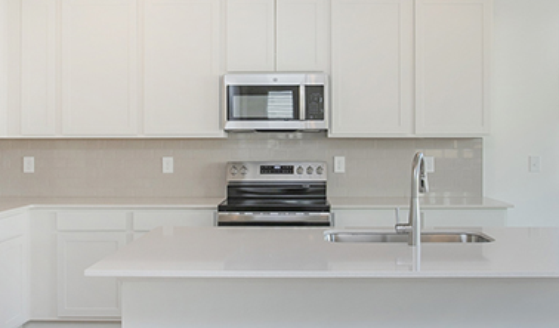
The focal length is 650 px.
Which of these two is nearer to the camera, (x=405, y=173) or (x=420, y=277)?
(x=420, y=277)

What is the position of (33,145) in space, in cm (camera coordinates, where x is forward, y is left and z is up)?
(480, 179, 15)

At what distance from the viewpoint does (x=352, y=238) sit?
288cm

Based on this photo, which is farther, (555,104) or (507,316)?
(555,104)

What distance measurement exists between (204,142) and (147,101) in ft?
1.80

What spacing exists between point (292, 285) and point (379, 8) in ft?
8.24

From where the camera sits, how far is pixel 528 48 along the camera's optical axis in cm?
464

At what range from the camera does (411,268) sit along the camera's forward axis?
7.22 feet

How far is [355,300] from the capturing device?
2424 millimetres

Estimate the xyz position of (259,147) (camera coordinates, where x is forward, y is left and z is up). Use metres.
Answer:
(4.71, 0.14, 0.13)

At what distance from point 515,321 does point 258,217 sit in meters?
2.04

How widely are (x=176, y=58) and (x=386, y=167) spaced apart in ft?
5.52

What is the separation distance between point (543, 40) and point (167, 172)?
9.51 feet

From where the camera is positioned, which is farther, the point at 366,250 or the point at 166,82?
the point at 166,82

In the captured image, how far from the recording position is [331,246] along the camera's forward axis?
8.45 feet

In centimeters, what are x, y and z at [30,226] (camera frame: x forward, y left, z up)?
(431, 161, -40)

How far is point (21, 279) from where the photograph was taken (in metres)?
4.25

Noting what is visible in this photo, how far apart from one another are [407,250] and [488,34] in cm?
237

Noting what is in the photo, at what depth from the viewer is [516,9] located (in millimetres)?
4617

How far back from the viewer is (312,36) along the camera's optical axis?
435 centimetres

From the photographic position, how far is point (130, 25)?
4381mm
